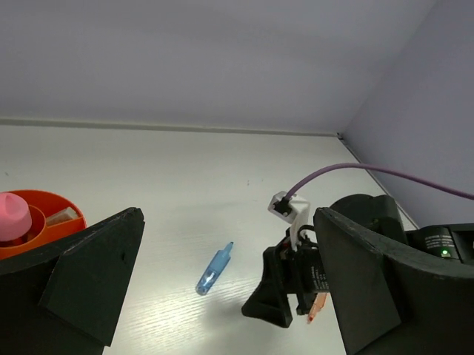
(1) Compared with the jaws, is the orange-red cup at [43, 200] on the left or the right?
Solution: Left.
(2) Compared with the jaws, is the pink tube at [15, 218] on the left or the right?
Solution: Left.
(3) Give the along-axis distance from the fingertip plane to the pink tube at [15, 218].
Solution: 7.3 cm ahead.
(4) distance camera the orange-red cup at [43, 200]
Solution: That's 38.4 cm.
